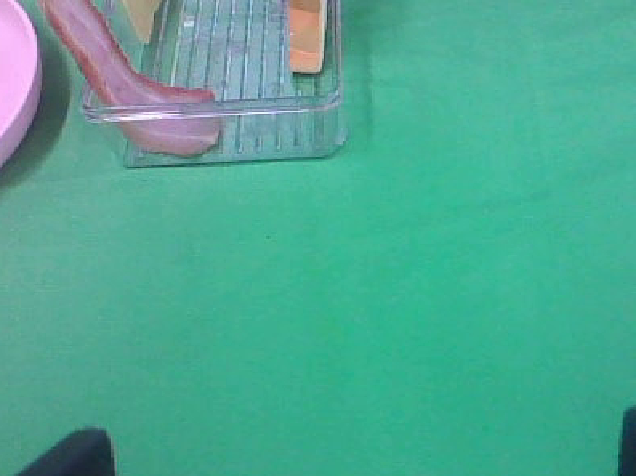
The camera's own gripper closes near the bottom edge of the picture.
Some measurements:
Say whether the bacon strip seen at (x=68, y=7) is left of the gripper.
yes
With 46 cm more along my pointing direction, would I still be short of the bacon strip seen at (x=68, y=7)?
no
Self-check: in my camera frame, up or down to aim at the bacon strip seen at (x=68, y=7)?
up
